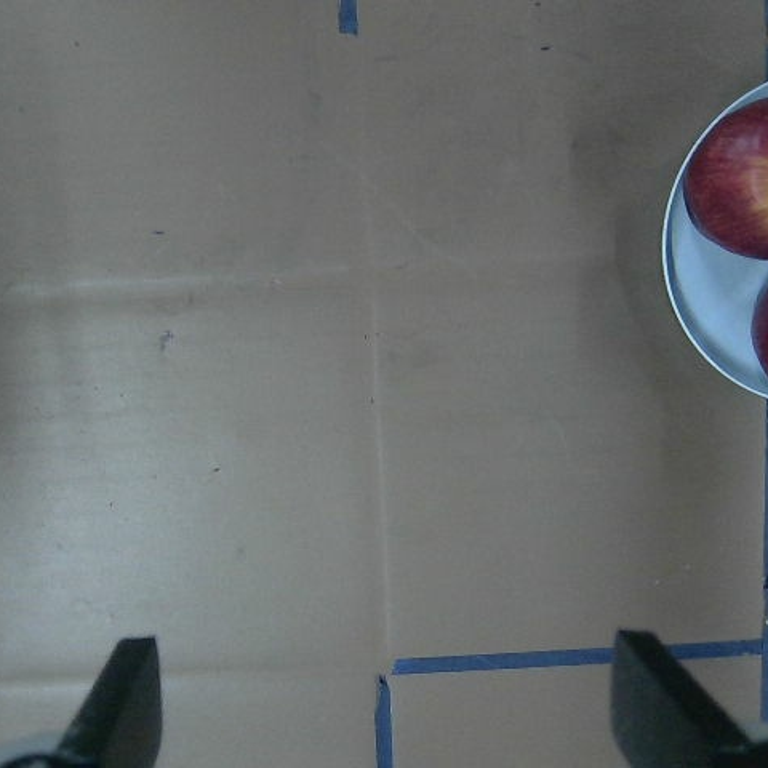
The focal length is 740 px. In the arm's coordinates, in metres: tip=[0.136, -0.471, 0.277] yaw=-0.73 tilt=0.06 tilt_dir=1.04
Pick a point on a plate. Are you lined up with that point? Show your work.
Plate: at (716, 284)
Going straight down, the gripper lands at: (354, 459)
Offset right in the image ≈ 0.204 m
Offset up in the image ≈ 0.097 m
Image right, in the arm's axes = (cos(yaw), sin(yaw)) = (cos(-0.73), sin(-0.73)) = (0.745, -0.667)
Image up, in the arm's axes = (-sin(yaw), cos(yaw)) = (0.667, 0.745)
Move = offset right × image right + offset up × image up = 0.204 × (0.745, -0.667) + 0.097 × (0.667, 0.745) = (0.217, -0.064) m
Target = tip + move = (0.136, -0.471) + (0.217, -0.064) = (0.353, -0.535) m
Distance to move = √(0.217² + (-0.064)²) = 0.226 m
Lined up (within 0.02 m)? 0.226 ≥ 0.02, so no
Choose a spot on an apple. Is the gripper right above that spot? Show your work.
Apple: at (759, 184)
Going straight down, the gripper lands at: (354, 459)
Offset right in the image ≈ 0.193 m
Offset up in the image ≈ 0.139 m
Image right, in the arm's axes = (cos(yaw), sin(yaw)) = (cos(-0.73), sin(-0.73)) = (0.745, -0.667)
Image up, in the arm's axes = (-sin(yaw), cos(yaw)) = (0.667, 0.745)
Move = offset right × image right + offset up × image up = 0.193 × (0.745, -0.667) + 0.139 × (0.667, 0.745) = (0.236, -0.025) m
Target = tip + move = (0.136, -0.471) + (0.236, -0.025) = (0.372, -0.496) m
Distance to move = √(0.236² + (-0.025)²) = 0.237 m
Lined up (within 0.02 m)? 0.237 ≥ 0.02, so no
